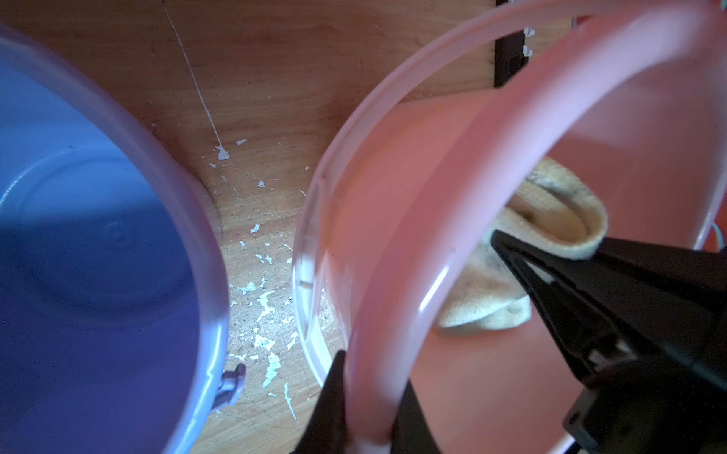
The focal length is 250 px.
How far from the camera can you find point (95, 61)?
8.22 inches

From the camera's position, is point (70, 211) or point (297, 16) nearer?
point (70, 211)

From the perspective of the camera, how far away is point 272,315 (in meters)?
0.290

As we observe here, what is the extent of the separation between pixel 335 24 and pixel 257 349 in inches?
13.80

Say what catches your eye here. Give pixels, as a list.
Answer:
- cloth (484,298)

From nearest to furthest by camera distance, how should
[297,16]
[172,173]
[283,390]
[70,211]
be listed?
[172,173]
[70,211]
[297,16]
[283,390]

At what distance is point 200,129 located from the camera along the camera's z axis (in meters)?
0.242

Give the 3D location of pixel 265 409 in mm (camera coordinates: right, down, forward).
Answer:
(-119, 209, 300)

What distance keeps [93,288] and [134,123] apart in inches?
8.95

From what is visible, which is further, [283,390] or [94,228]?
[283,390]

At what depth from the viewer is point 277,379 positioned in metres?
0.302

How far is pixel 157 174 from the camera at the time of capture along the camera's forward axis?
0.091 metres

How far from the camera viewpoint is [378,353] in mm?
62

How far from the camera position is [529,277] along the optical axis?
14.5 cm

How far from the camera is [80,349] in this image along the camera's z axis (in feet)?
0.657

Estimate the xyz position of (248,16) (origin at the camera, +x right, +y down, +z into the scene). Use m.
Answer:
(-0.114, -0.186, 0.247)

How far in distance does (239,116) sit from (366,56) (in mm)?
157
